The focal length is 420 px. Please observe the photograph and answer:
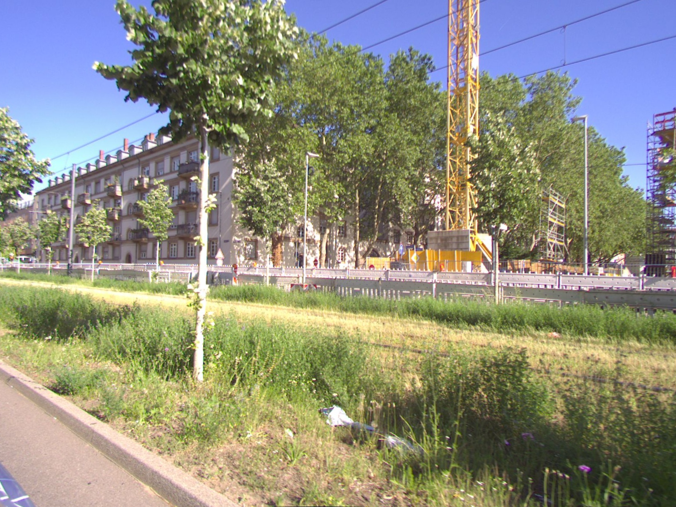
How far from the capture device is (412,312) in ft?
40.9

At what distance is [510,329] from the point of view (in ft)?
33.8

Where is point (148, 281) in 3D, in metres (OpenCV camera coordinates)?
(-12.39, 1.74, 26.95)

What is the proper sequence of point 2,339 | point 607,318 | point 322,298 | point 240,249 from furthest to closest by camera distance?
point 240,249
point 322,298
point 607,318
point 2,339

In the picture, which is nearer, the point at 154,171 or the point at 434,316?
the point at 434,316

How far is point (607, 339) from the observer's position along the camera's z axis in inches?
354

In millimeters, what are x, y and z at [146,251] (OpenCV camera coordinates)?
(-23106, -208, 49776)

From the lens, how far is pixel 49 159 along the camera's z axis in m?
11.2

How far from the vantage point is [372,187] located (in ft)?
154

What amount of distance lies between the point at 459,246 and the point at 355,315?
2451 centimetres

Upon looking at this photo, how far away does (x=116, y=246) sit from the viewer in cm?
5516

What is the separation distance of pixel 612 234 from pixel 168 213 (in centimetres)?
6618

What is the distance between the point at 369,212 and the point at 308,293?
40472 mm

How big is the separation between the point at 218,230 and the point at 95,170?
35.9 meters

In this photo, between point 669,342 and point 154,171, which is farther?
point 154,171

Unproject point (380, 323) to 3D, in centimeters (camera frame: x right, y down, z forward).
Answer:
(113, 181, 1136)

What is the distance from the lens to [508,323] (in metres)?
10.6

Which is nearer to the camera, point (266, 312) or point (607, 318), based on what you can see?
point (607, 318)

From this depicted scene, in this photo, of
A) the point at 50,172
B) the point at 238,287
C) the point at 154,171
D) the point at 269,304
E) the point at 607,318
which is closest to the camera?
the point at 607,318

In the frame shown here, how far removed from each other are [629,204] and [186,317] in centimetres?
7507

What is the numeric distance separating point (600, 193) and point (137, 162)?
61758 mm

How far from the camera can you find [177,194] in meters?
46.0

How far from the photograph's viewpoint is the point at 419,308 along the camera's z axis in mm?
12354
